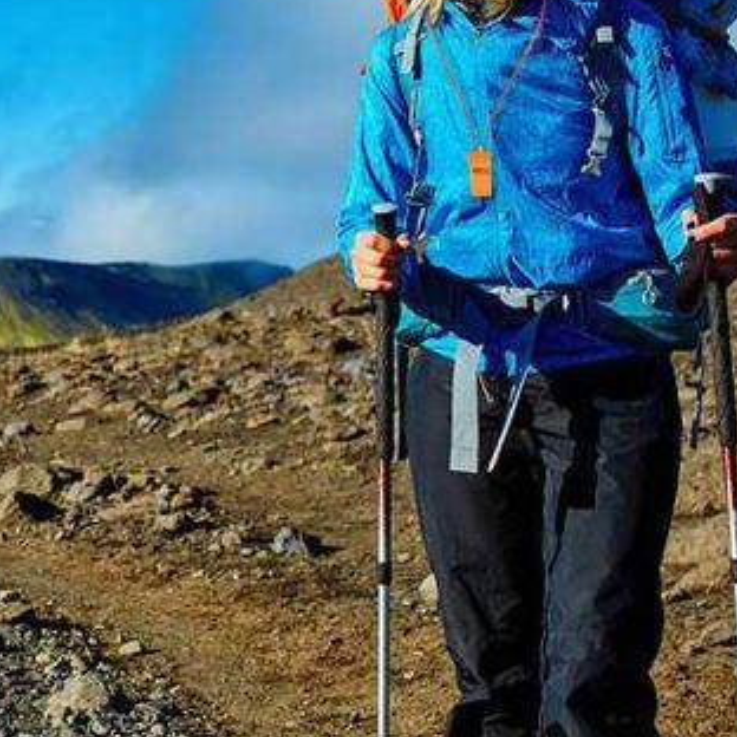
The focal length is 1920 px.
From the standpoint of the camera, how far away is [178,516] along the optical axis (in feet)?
47.0

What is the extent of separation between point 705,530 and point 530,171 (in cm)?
681

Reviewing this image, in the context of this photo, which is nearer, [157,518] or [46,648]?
[46,648]

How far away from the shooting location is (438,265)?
5.43m

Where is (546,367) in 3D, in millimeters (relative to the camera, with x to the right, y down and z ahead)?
(496, -4, 5336)

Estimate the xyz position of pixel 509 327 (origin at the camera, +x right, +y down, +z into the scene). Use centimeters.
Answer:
(39, -12, 536)

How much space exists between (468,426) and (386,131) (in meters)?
0.88

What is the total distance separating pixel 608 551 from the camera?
206 inches

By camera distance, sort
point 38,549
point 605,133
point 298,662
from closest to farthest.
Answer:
point 605,133
point 298,662
point 38,549

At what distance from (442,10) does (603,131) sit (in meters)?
0.59

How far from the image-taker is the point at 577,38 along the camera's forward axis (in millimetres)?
5215

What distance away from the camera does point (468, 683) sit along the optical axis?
18.4 ft

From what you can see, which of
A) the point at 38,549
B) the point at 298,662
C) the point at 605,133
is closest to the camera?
the point at 605,133

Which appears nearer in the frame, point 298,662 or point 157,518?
point 298,662

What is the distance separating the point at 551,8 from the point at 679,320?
92 cm

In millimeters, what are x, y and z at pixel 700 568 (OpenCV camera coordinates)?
(1946, 1170, 11293)

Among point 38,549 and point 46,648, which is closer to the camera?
point 46,648

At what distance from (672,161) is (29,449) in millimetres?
13815

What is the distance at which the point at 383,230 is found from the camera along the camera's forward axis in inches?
209

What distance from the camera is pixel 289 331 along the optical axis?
77.2ft

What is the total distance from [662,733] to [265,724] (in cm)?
196

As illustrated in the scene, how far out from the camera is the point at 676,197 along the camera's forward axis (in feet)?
17.0

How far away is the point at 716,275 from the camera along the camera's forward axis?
5138mm
